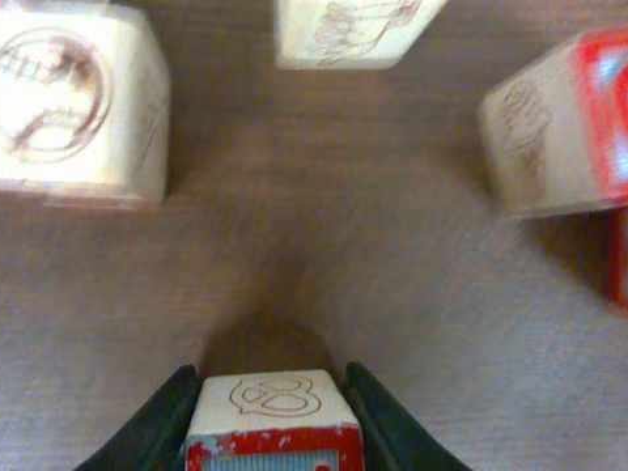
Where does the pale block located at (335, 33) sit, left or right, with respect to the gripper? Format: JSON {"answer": "right"}
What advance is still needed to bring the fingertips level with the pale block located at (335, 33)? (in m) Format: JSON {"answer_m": 0.033}
